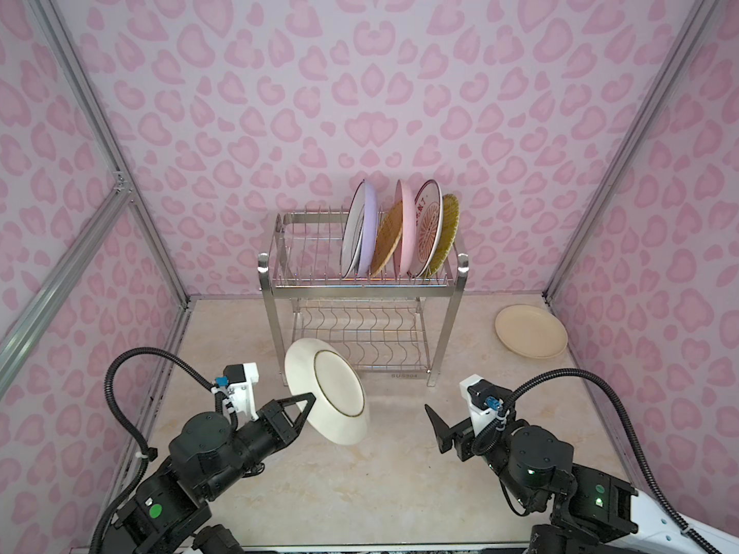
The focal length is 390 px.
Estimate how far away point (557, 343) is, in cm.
108.6
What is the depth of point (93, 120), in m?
0.820
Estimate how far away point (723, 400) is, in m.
0.723
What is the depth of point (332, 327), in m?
1.092
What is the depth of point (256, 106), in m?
0.852
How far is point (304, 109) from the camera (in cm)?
85.6
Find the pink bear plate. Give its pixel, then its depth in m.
(402, 266), 0.744 m
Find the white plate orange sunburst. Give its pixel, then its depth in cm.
(427, 207), 82.3 cm
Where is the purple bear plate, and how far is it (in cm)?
(370, 214), 69.8 cm
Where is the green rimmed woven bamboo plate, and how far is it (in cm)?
(447, 243), 72.6 cm
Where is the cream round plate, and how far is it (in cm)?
(532, 332), 116.5 cm
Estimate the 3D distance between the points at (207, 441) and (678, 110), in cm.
107.6
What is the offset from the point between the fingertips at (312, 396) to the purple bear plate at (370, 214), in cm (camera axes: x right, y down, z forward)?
10.0, -31.9, 6.6
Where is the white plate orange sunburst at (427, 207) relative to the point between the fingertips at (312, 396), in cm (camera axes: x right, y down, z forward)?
22.9, -37.1, 19.0
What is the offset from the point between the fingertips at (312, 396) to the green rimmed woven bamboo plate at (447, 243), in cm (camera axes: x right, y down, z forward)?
24.6, -27.3, 9.4
